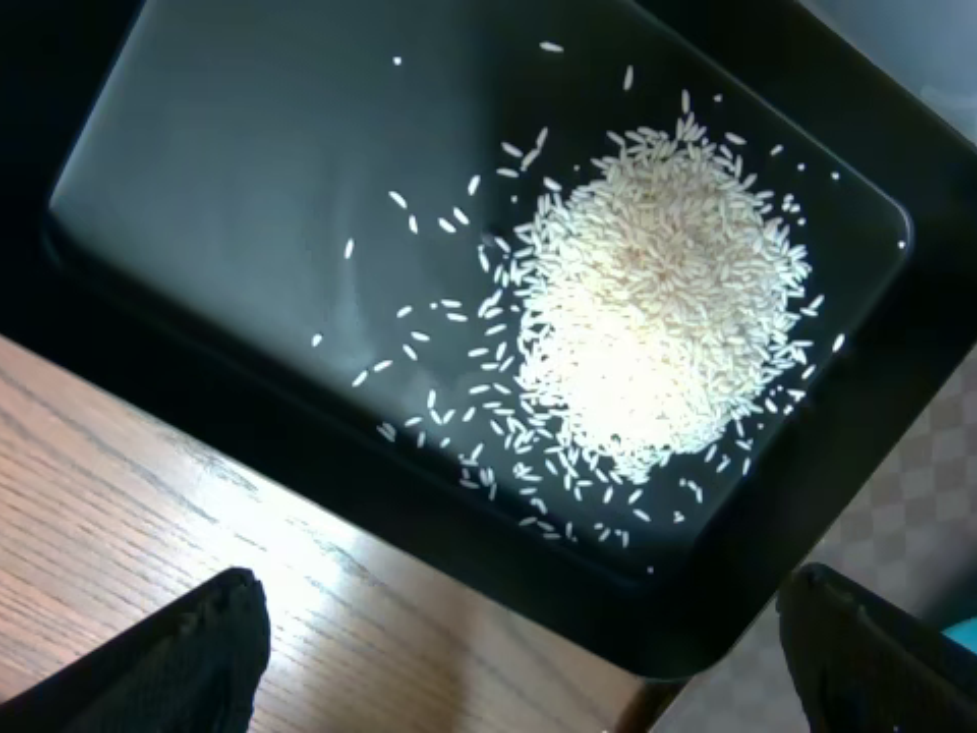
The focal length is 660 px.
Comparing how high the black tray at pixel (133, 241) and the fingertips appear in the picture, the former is higher.
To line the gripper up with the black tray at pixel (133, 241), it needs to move 12.3 centimetres to the left.
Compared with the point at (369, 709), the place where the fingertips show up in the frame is higher.
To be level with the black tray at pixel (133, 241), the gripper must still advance 13.4 centimetres.
